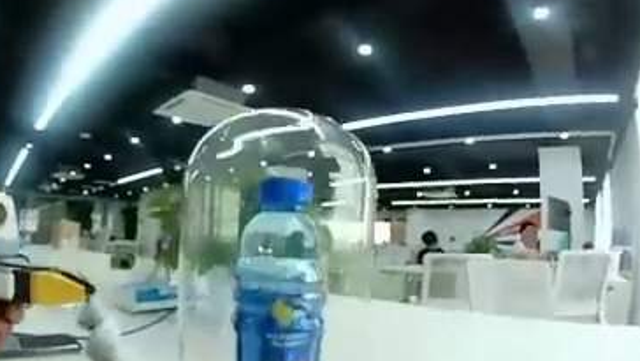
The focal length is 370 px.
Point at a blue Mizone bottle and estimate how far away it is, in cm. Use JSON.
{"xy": [280, 294], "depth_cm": 24.7}
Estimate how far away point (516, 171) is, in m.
4.818
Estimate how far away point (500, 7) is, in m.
2.133
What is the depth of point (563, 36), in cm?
215.5
